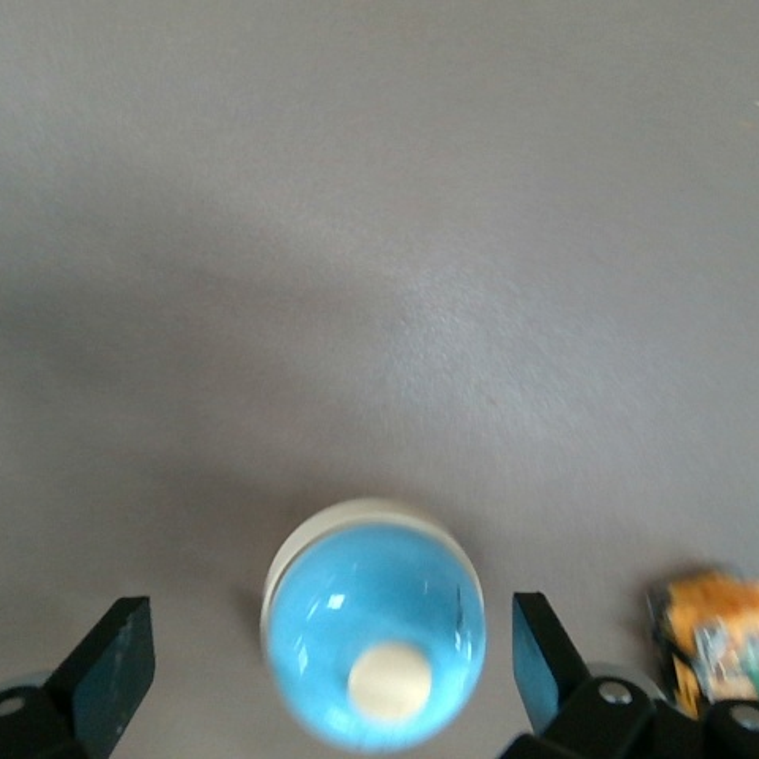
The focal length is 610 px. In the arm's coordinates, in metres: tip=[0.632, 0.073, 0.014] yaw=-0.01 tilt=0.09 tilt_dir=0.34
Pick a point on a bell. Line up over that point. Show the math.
Bell: pixel (372, 634)
Going straight down, the gripper lands at: (331, 604)
Gap right in the image ≈ 0.010 m
Gap up in the image ≈ 0.001 m
Image right, in the arm's axes = (cos(yaw), sin(yaw)) = (cos(-0.01), sin(-0.01)) = (1.000, -0.010)
Image up, in the arm's axes = (-sin(yaw), cos(yaw)) = (0.010, 1.000)
Move = gap right · image right + gap up · image up = 0.010 · (1.000, -0.010) + 0.001 · (0.010, 1.000) = (0.010, 0.001) m
New position = tip + move = (0.632, 0.073) + (0.010, 0.001) = (0.642, 0.074) m
Length of the move = √(0.010² + 0.001²) = 0.010 m
Already lined up (within 0.02 m)? 0.010 < 0.02, so yes
